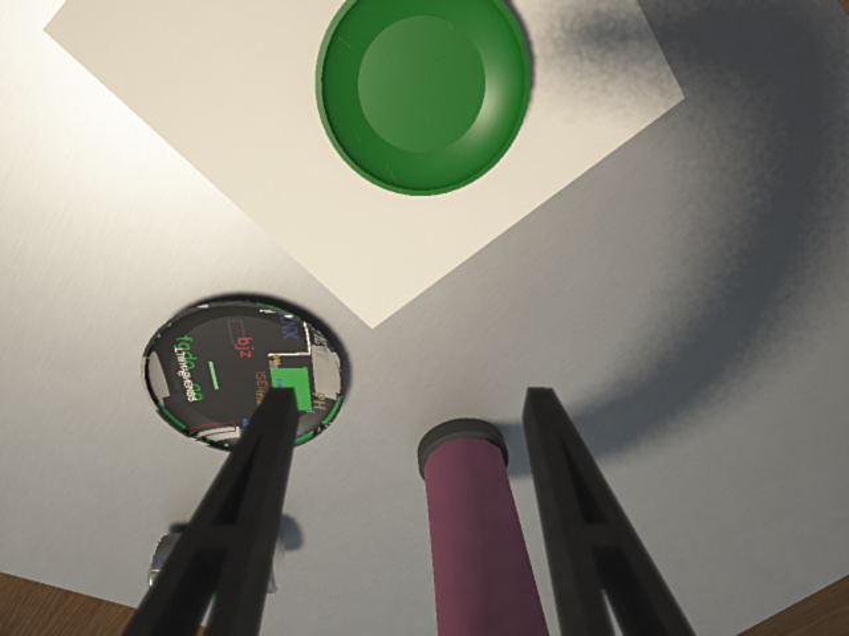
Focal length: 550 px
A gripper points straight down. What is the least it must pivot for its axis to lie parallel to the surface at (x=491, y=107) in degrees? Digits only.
68
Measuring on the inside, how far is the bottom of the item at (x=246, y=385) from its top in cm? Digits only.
1.2
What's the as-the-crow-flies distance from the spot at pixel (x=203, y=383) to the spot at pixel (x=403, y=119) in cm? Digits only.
28.2
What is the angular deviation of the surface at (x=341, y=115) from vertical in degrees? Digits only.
60
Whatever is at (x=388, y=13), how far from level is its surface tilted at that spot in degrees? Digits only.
23
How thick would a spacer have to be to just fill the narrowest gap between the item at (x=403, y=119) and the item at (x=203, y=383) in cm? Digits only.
12.6
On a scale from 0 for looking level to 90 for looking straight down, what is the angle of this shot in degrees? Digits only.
56
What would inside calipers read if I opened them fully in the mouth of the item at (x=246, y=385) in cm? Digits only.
16.2
